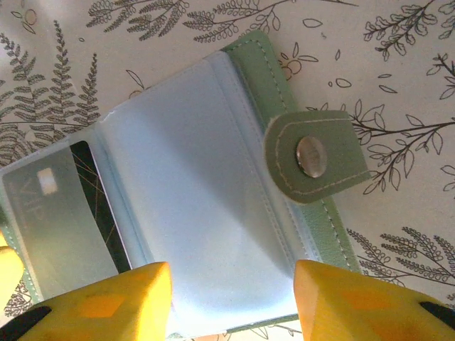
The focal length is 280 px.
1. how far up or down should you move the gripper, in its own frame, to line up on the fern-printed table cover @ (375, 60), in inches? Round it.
up by 3 inches
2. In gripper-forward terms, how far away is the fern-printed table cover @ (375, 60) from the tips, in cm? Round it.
3 centimeters
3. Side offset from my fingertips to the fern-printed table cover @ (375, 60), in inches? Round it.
right by 2 inches
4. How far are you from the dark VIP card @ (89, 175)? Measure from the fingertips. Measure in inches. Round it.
3 inches
